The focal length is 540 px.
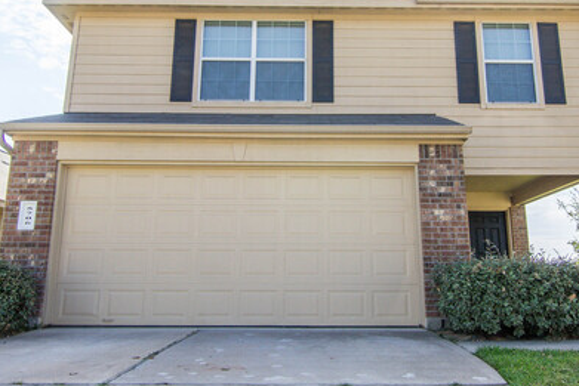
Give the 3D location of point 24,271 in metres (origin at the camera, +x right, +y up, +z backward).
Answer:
(-3.67, -1.07, -7.87)

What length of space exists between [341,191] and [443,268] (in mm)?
1850

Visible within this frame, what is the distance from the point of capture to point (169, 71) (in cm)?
953

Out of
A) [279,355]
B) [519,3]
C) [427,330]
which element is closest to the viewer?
[279,355]

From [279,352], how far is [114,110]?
18.0 feet

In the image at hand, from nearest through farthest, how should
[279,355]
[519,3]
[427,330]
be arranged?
[279,355] < [427,330] < [519,3]

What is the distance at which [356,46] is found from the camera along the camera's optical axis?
9547 millimetres

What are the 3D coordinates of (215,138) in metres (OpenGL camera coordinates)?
(-1.10, 0.84, -8.20)

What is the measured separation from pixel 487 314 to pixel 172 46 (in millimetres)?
6748

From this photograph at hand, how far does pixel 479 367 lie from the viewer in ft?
17.1

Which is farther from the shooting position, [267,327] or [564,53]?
[564,53]

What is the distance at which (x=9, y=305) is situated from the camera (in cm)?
727

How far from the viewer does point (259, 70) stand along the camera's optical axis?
9482mm

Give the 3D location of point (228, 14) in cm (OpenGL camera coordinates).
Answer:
(-108, 323, -959)

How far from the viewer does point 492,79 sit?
9423 millimetres

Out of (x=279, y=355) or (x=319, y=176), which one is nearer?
(x=279, y=355)

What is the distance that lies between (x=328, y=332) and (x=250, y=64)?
4.74 m

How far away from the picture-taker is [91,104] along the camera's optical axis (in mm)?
9536

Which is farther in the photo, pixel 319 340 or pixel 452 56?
pixel 452 56

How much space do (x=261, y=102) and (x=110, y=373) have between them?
539cm

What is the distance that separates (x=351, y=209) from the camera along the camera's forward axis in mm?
8199

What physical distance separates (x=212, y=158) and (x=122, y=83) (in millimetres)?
2644

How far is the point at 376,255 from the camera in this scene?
26.5ft
